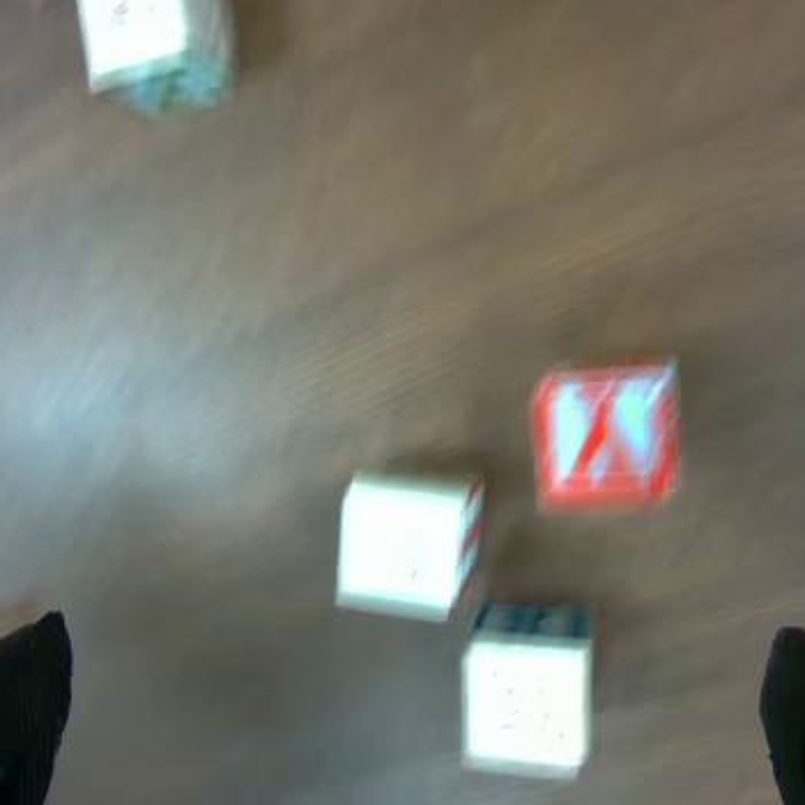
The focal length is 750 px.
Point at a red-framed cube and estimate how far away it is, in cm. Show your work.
Pixel: (603, 417)
Edges: (534, 439), (677, 435)
Size in the image = √((677 - 534)² + (439 - 435)²) = 143 px
Actual size ≈ 3.2 cm
Depth = focal length · actual size / size in the image = 750 · 3.2 / 143 = 16.8 cm
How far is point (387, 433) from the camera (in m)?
0.217
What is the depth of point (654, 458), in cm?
17.1
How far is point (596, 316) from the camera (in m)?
0.201
